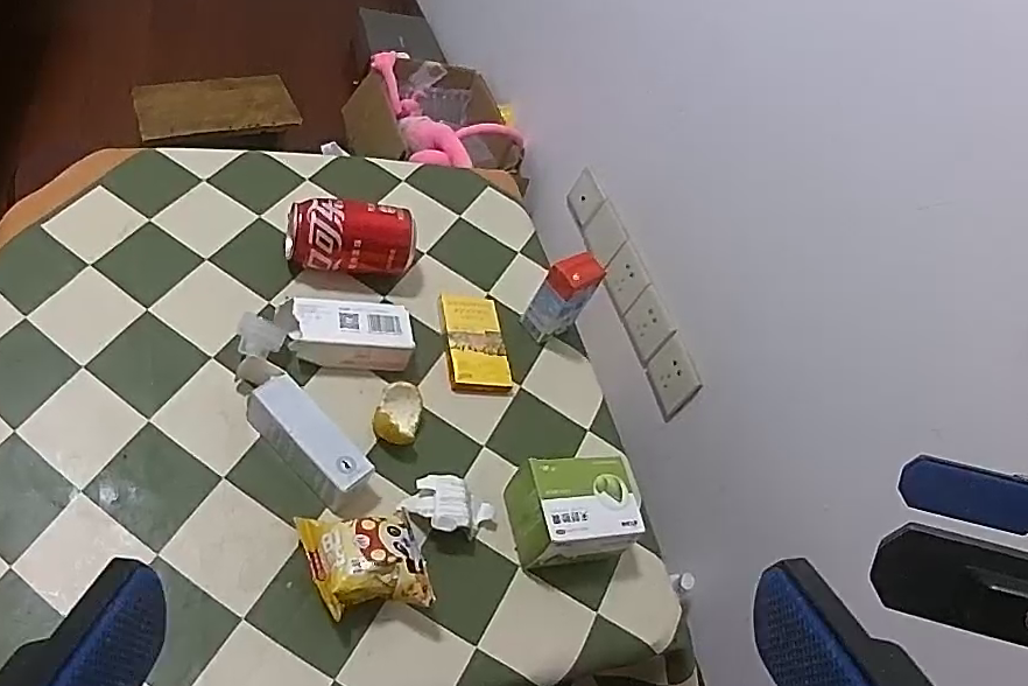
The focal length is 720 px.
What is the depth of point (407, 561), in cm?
47.1
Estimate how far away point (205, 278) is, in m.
0.617
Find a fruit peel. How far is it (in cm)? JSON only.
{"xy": [400, 413], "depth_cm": 58.6}
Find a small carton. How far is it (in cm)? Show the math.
Position in the image: (565, 296)
Edges: (541, 335), (588, 252)
Apparent size = √((588 − 541)² + (335 − 252)²) = 95 px
True size ≈ 9.3 cm
Depth = focal length × true size / apparent size = 720 × 9.3 / 95 = 70.5 cm
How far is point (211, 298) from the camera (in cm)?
60.7
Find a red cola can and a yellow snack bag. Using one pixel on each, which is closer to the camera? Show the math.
Red cola can: at (350, 238), depth ≈ 62.8 cm
Yellow snack bag: at (367, 557), depth ≈ 46.4 cm
Compare the depths: 46.4 < 62.8
Answer: yellow snack bag
